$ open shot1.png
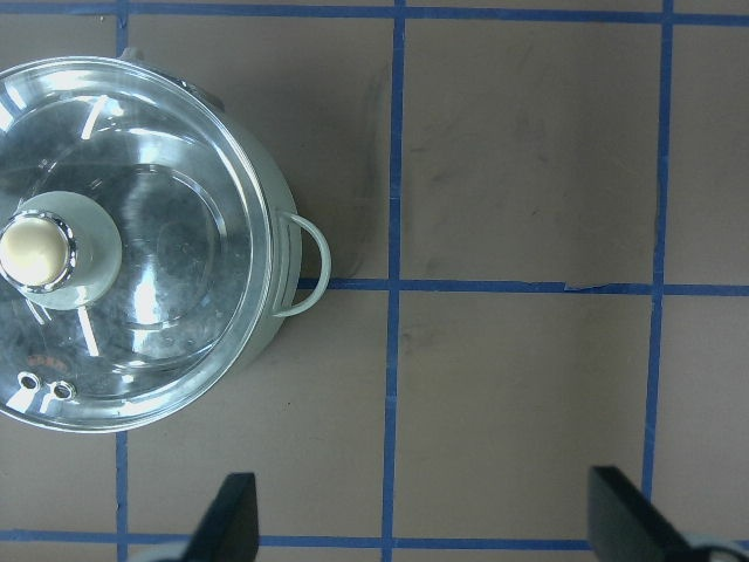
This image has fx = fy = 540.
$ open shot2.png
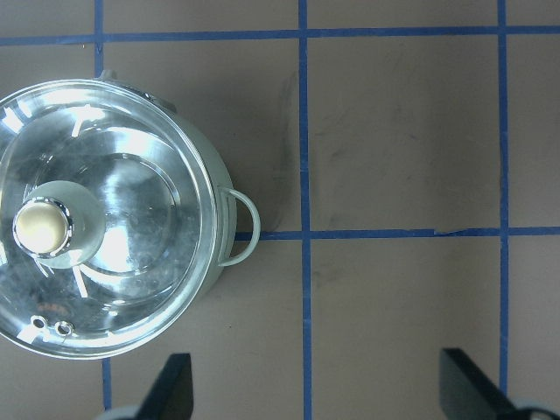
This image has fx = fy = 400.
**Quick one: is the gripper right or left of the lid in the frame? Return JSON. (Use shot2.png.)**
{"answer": "right"}

